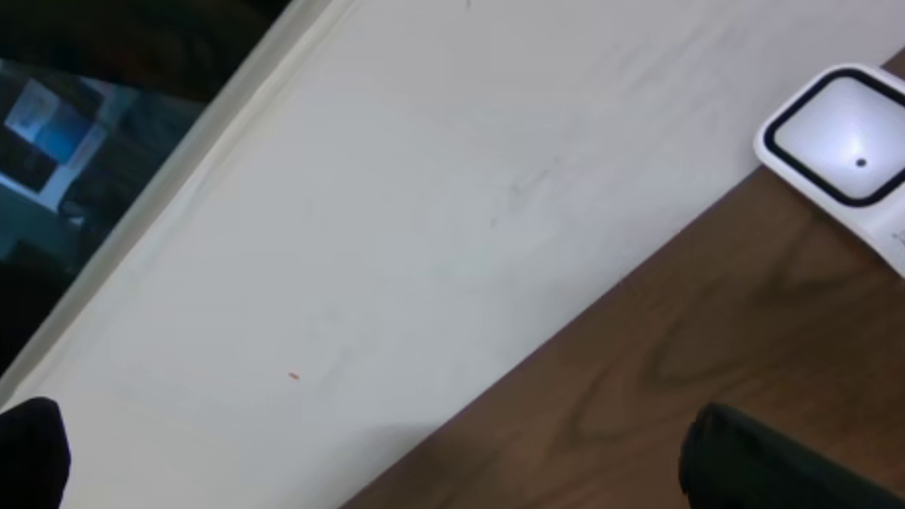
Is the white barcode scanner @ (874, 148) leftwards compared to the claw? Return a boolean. false
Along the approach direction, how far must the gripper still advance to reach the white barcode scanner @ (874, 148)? About 29.8 cm, forward only.
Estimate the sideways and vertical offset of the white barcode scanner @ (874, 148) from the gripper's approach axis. It's 31.2 cm to the right and 6.6 cm down.
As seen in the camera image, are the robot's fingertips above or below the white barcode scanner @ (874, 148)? In the camera image, the robot's fingertips are below the white barcode scanner @ (874, 148).
